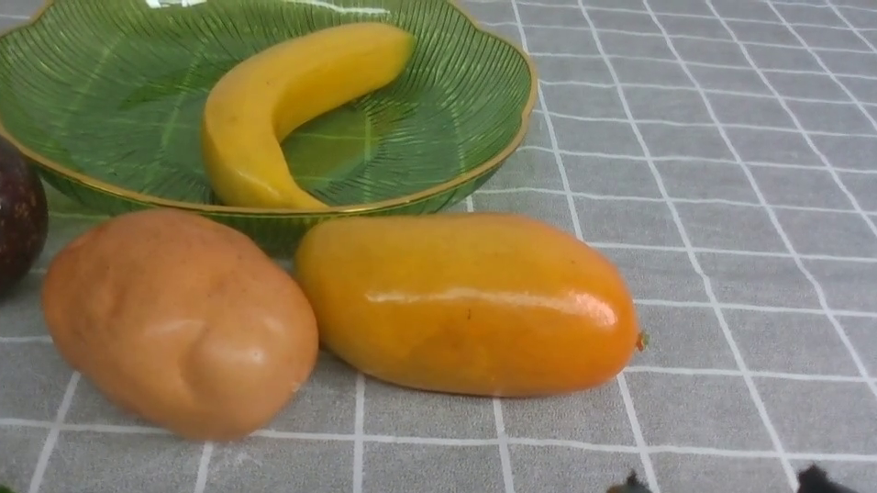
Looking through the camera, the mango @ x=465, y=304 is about 26.5 centimeters away.
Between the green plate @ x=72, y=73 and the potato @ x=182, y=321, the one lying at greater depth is the green plate.
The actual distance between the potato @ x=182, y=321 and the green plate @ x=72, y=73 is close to 24.0 centimeters.
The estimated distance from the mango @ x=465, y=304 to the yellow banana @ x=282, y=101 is 16.9 centimeters.
